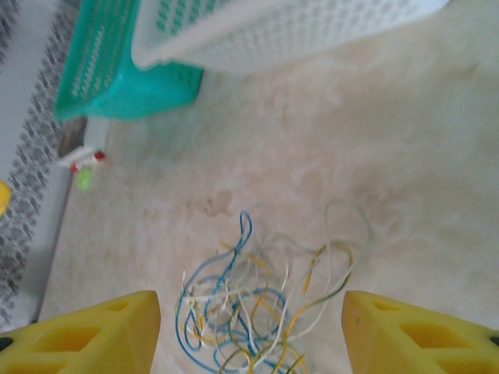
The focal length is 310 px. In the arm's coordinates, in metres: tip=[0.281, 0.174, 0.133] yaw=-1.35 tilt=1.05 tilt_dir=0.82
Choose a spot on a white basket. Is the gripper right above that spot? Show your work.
White basket: pixel (212, 38)
Spot straight below the gripper: (398, 302)
Offset right in the picture ≈ -0.047 m
Offset up in the picture ≈ 0.154 m
Picture right, in the arm's axes = (cos(yaw), sin(yaw)) = (cos(-1.35), sin(-1.35)) = (0.219, -0.976)
Picture up, in the arm's axes = (-sin(yaw), cos(yaw)) = (0.976, 0.219)
Move = offset right * picture right + offset up * picture up = -0.047 * (0.219, -0.976) + 0.154 * (0.976, 0.219) = (0.140, 0.080) m
Target = tip + move = (0.281, 0.174) + (0.140, 0.080) = (0.421, 0.254) m
Length of the move = sqrt(0.140^2 + 0.080^2) = 0.161 m
Lined up (within 0.02 m)? 0.161 >= 0.02, so no
